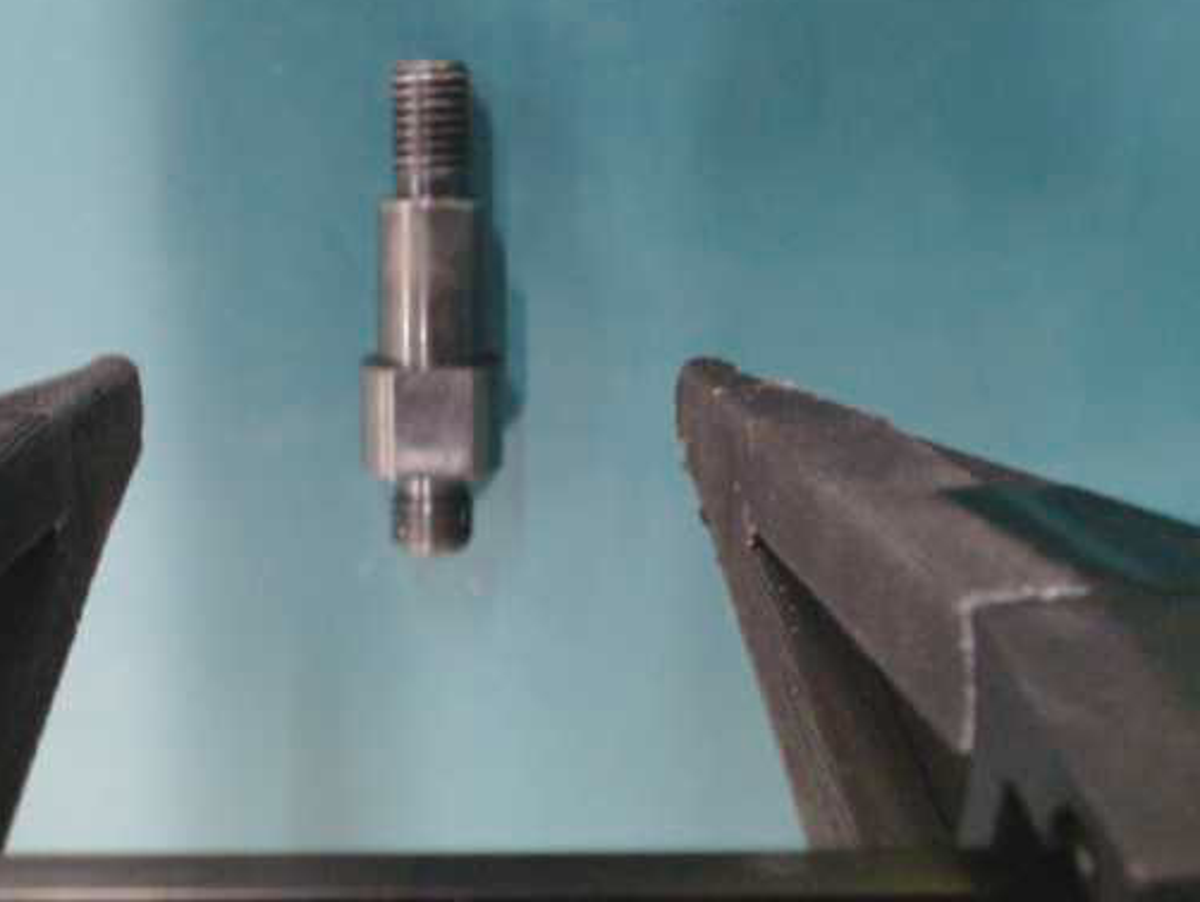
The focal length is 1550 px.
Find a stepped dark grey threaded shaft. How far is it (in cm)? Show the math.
Location: (429, 305)
Opposite edges: (427, 61), (427, 553)
Size in pixels = 553 − 61 = 492 px
Real size ≈ 6.8 cm
Depth = focal length × real size ÷ size in pixels = 1550 × 6.8 ÷ 492 = 21.4 cm
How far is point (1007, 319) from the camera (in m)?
0.224
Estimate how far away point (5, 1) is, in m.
0.210
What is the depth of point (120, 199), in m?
0.216
